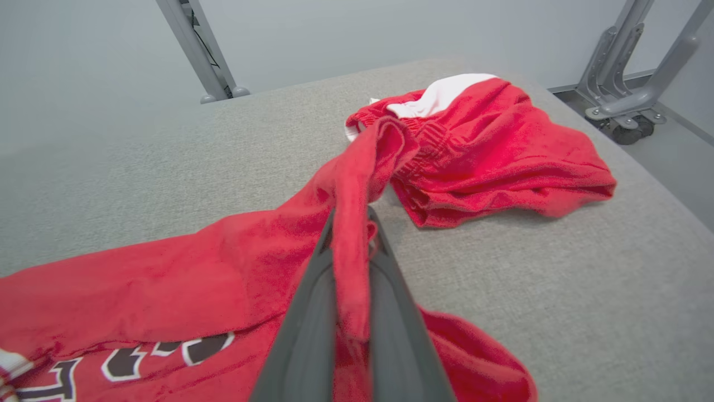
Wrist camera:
Q: The spot at <546, 387> or the spot at <89, 281>: which one is nearer the camera?
A: The spot at <546, 387>
Q: How far from the camera would you say the red cloth seen at <168, 279> is, in inches?
A: 6.5 inches
Q: From the camera, how far is the spot at <458, 60>, in inches?
A: 14.9 inches
Q: What is the true 3D distance from the spot at <627, 125> to the spot at <546, 387>, in inches?
A: 32.3 inches
Q: How far off is the spot at <540, 177> from whoever took this picture, in inches?
A: 7.2 inches
